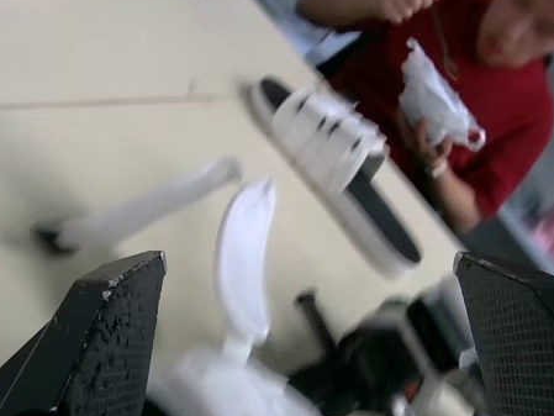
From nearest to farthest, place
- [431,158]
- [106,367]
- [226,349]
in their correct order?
[106,367] → [226,349] → [431,158]

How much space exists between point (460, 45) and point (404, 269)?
0.613 m

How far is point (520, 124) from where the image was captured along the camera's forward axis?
96.4cm

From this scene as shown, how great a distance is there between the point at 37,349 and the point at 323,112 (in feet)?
1.491

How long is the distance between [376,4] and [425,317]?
32.90 inches

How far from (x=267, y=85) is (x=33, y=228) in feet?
1.147

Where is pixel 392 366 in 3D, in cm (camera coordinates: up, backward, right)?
(-8.8, -26.7, 6.5)

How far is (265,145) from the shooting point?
0.512 metres

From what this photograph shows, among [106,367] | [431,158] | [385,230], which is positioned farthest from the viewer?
[431,158]

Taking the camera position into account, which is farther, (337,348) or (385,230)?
(385,230)

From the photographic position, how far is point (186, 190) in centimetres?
23.3

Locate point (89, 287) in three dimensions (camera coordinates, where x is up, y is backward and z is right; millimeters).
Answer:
(-12, -74, -29)

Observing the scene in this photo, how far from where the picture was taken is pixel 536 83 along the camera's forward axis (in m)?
0.940

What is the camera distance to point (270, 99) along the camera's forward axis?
20.77 inches

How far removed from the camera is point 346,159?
1.625 feet

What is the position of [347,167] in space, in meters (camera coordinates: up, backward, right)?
(0.041, -0.496, 0.071)

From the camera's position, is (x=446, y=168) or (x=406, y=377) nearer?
(x=406, y=377)

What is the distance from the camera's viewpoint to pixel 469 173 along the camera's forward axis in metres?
0.997

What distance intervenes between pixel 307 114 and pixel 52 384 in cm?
45.8

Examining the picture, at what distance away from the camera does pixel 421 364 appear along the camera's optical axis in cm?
26.6

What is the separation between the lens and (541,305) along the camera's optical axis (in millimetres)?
74

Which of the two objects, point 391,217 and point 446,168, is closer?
point 391,217
